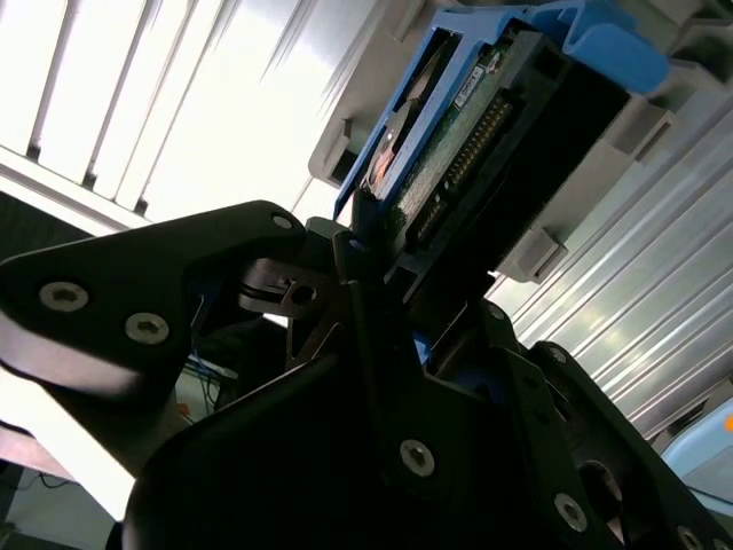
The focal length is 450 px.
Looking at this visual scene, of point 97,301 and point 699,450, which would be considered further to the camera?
point 699,450

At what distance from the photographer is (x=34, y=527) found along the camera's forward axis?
5.993ft

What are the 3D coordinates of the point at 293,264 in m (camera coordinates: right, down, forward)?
(-0.017, -0.002, 0.109)

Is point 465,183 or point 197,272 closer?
point 197,272

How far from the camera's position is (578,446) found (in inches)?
4.12

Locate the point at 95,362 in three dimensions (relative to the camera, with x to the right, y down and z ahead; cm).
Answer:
(-3.8, 1.3, 6.3)

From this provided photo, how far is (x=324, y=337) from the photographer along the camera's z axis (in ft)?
0.33

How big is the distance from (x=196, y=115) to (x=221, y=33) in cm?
5.6

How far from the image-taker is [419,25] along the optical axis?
0.898 feet

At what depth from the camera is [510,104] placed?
10.0cm

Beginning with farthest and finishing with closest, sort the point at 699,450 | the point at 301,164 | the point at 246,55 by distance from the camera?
the point at 699,450 > the point at 301,164 > the point at 246,55

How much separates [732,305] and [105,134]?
1.766ft

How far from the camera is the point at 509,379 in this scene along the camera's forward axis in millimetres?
94

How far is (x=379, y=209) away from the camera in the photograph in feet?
0.47

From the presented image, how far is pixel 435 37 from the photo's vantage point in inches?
6.99

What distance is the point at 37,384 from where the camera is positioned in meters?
0.07

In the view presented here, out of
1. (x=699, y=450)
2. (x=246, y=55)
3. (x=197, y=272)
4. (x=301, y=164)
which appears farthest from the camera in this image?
(x=699, y=450)

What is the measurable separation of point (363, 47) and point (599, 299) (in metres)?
0.29

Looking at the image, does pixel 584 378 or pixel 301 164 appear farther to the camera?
pixel 301 164

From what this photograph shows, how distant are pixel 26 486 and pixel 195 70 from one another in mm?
2047

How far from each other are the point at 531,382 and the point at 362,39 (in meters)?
0.26

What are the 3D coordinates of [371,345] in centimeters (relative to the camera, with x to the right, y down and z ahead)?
(0.1, 1.3, 8.3)

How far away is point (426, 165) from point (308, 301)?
0.05 m
